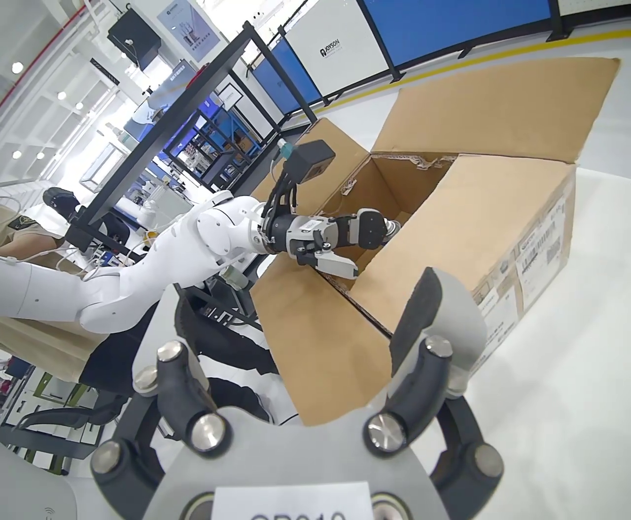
more distant: the point at <501, 23> or the point at <322, 102> = point at <322, 102>
the point at <225, 395> camera range (centimeters) = 95
camera range to the point at <457, 87> (centimeters) = 32
depth reading for the point at <520, 43> (centimeters) = 152
